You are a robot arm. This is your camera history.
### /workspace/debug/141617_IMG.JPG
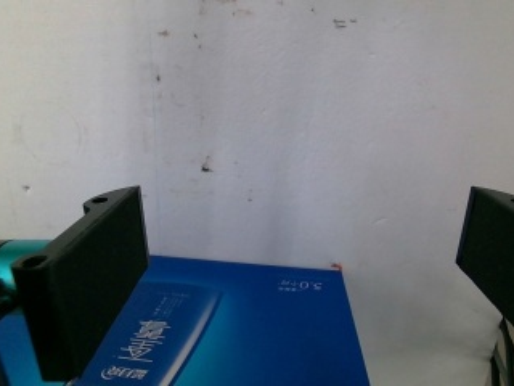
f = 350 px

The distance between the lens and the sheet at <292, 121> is 263 millimetres.
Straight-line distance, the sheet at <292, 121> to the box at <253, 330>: 150 millimetres.
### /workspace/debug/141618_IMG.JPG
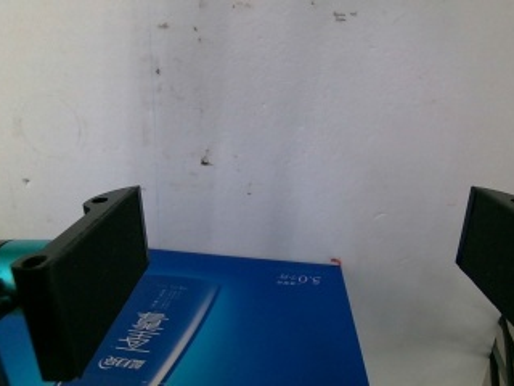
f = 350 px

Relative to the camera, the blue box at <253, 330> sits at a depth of 210 millimetres.
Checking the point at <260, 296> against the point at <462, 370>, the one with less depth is the point at <260, 296>.
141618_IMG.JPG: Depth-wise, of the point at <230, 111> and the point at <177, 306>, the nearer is the point at <177, 306>.
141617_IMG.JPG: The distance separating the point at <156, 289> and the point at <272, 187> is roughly 115 millimetres.
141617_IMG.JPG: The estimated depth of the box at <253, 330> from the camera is 217 millimetres.
